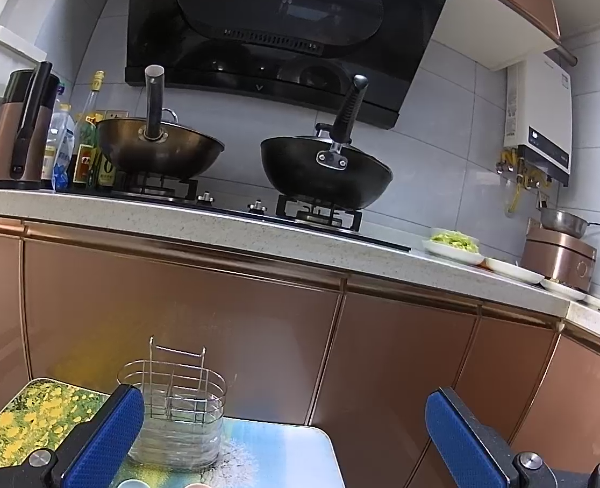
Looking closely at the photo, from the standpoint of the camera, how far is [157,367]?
0.498m

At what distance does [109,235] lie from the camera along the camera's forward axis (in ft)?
1.505

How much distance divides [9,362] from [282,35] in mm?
961

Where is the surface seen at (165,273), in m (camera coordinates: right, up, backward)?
(-0.206, -0.042, -0.480)

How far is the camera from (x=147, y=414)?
0.340 metres

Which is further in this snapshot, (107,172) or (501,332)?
(107,172)

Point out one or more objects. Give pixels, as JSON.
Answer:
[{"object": "upright wire utensil rack", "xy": [176, 409]}]

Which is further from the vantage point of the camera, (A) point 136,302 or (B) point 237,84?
(B) point 237,84

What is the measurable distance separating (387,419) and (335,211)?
1.631 feet

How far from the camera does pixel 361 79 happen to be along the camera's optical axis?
1.518ft

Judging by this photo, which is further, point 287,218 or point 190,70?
point 190,70

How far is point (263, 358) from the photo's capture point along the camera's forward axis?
1.707 feet

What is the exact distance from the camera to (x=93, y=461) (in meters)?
0.061

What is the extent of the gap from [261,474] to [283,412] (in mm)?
147

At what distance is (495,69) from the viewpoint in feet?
3.592

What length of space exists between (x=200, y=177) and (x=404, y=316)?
30.47 inches

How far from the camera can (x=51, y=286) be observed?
452mm

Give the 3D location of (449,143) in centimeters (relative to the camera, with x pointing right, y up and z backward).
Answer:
(55.9, 39.1, -112.6)
